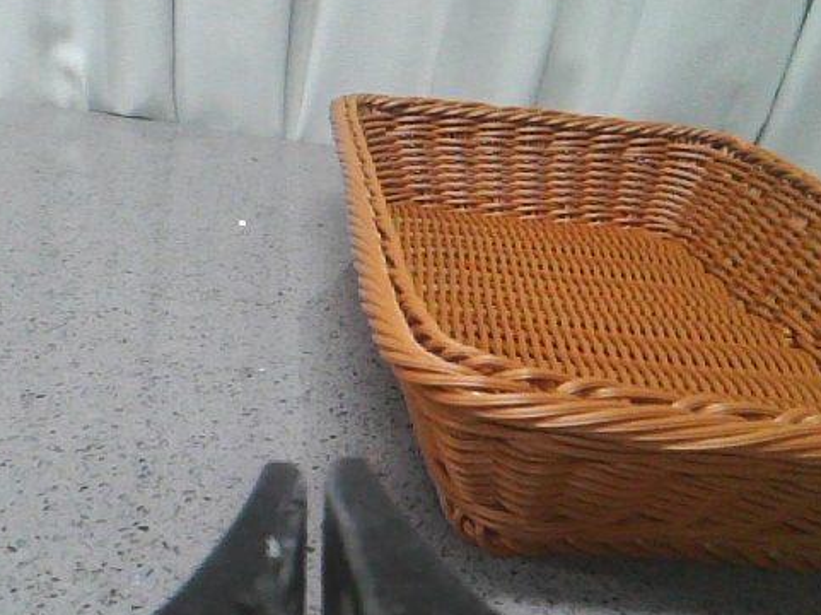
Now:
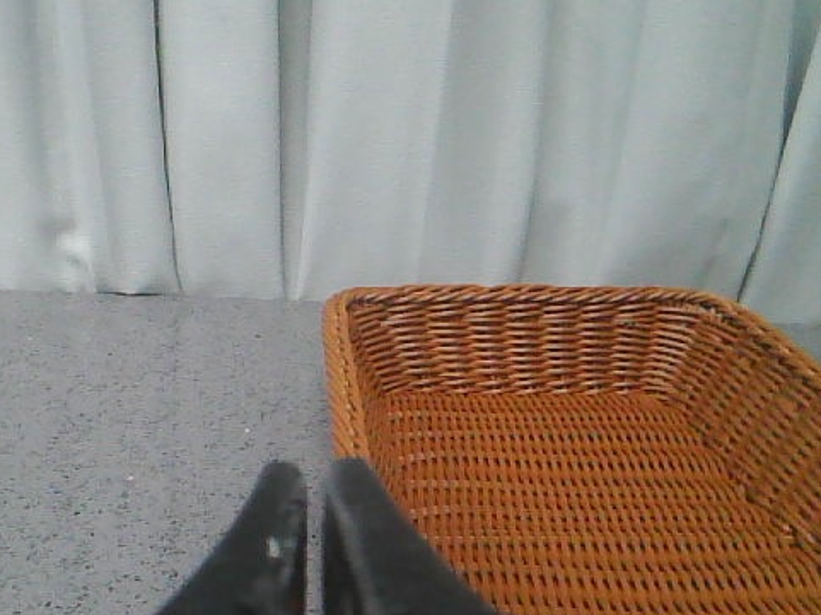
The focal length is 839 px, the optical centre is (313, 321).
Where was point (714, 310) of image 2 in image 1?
[726, 148]
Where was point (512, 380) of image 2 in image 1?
[516, 204]
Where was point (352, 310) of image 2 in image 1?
[361, 112]
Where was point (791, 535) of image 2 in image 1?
[790, 337]
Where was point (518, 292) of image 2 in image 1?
[531, 114]
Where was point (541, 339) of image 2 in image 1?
[550, 165]
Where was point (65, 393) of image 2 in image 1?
[53, 178]
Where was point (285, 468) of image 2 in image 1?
on the gripper
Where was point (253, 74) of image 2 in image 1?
out of view
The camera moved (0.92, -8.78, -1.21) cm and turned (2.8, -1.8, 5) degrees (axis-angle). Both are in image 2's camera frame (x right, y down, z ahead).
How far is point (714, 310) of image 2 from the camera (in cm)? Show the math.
In image 1: (726, 148)
Lens distortion: small
Corrected for the turn = (726, 148) rotated by (-2.8, 1.8, -5) degrees = (740, 151)
Parallax in y = 151 − 310 = -159 px
Pixels from centre = 151 − 321 = -170 px
Depth = (focal length × move down − pixels from centre × move ahead) ÷ parallax = (839 × (-8.78) − (-170) × (-1.21)) ÷ (-159) = (-7366.42 − 205.7) ÷ (-159) = -7572.12 ÷ (-159) = 47.6 cm
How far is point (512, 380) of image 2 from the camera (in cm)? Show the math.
In image 1: (516, 204)
Lens distortion: small
Corrected for the turn = (516, 204) rotated by (-2.8, 1.8, -5) degrees = (534, 226)
Parallax in y = 226 − 380 = -154 px
Pixels from centre = 226 − 321 = -95 px
Depth = (focal length × move down − pixels from centre × move ahead) ÷ parallax = (839 × (-8.78) − (-95) × (-1.21)) ÷ (-154) = (-7366.42 − 114.95) ÷ (-154) = -7481.37 ÷ (-154) = 48.6 cm
